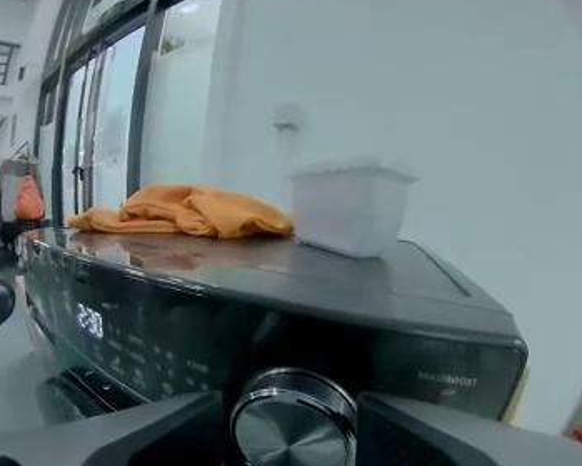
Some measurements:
The direct distance between the round silver metal dial near (296, 438) and the surface at (147, 281) works out to 119mm.
Judging by eye, the surface at (381, 164) is 219mm from the camera.
The depth of the surface at (484, 171) is 681mm.
Measured from the camera, the round silver metal dial near (296, 438) is 90mm away.
A string stretched from the surface at (381, 164) to the surface at (346, 184) would measure 41mm.
